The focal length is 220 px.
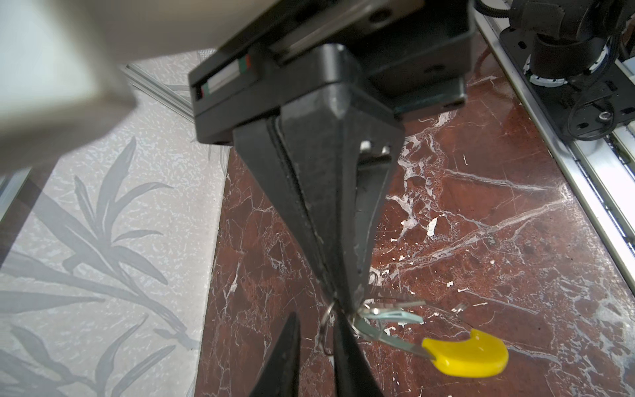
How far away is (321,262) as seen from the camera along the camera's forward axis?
8.5cm

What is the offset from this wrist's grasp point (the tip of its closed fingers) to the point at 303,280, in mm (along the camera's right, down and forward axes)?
(-25, 98, 333)

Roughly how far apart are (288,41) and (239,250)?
56.0cm

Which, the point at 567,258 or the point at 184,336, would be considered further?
the point at 184,336

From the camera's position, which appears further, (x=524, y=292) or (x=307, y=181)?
(x=524, y=292)

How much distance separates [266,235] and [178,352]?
0.335 metres

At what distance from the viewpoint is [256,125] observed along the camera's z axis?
74 mm

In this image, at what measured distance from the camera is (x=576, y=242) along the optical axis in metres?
0.240

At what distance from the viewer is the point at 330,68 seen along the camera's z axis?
0.058 m

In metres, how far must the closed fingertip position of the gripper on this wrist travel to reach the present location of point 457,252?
0.280

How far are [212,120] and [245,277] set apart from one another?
499 millimetres

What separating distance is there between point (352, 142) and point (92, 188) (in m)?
0.654

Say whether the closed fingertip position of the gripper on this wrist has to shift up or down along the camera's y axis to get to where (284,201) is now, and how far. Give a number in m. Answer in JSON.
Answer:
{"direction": "up", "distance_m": 0.050}

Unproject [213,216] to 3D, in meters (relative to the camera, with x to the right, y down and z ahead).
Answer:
(-0.319, 0.054, 0.688)

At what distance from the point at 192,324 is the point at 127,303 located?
0.156 metres

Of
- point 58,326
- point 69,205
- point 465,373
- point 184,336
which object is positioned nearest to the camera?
point 465,373

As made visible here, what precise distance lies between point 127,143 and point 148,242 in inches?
9.59

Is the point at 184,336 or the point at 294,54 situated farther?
the point at 184,336

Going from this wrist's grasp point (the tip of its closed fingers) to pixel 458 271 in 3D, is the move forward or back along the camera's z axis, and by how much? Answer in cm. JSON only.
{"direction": "forward", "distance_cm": 19.7}

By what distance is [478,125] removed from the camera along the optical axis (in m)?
0.334

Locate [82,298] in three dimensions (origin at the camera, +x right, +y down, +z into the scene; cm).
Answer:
(-45.3, 18.3, 43.0)

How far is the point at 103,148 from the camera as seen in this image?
20.48 inches

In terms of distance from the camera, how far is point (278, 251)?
19.28 inches

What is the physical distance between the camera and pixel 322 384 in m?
0.344

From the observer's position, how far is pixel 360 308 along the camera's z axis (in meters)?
0.098

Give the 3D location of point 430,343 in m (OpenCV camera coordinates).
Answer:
(0.053, 0.064, 0.104)

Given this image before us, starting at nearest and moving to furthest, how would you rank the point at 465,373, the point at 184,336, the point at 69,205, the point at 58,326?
the point at 465,373 < the point at 58,326 < the point at 69,205 < the point at 184,336
